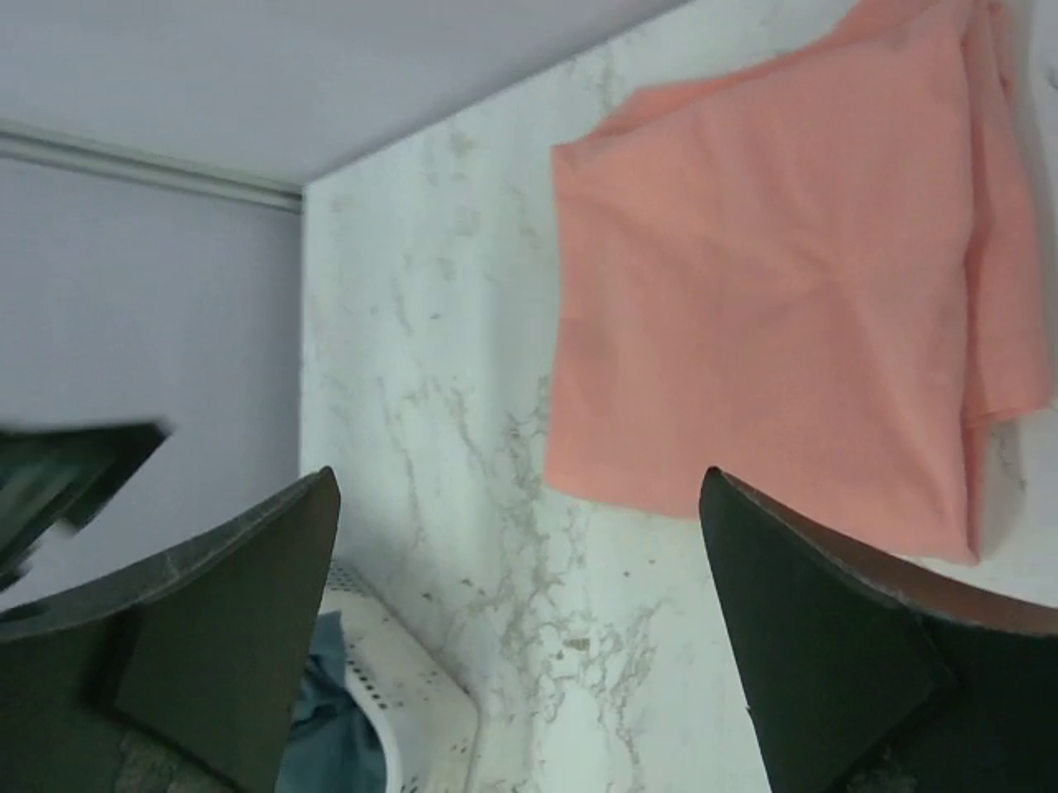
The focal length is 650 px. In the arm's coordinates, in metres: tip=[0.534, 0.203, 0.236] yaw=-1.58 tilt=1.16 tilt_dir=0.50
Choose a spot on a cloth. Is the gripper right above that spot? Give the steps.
Cloth: at (802, 313)
Going straight down, the gripper lands at: (848, 463)
Offset right in the picture ~ -0.020 m
Offset up in the picture ~ 0.069 m
Picture right, in the arm's axes = (cos(yaw), sin(yaw)) = (cos(-1.58), sin(-1.58)) = (-0.009, -1.000)
Picture up, in the arm's axes = (-sin(yaw), cos(yaw)) = (1.000, -0.009)
Move = offset right * picture right + offset up * picture up = -0.020 * (-0.009, -1.000) + 0.069 * (1.000, -0.009) = (0.069, 0.019) m
New position = tip + move = (0.534, 0.203) + (0.069, 0.019) = (0.603, 0.222) m
Distance to move = sqrt(0.069**2 + 0.019**2) = 0.072 m
Lined up (within 0.02 m)? 0.072 >= 0.02, so no
